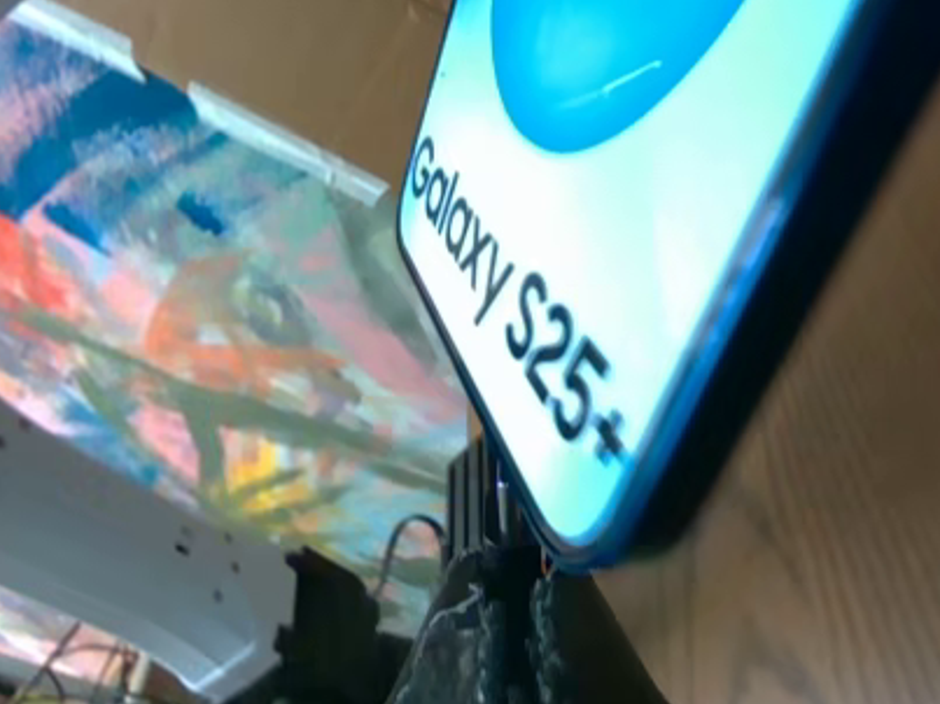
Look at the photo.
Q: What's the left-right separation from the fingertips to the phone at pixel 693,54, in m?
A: 0.016 right
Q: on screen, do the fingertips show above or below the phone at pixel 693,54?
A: below
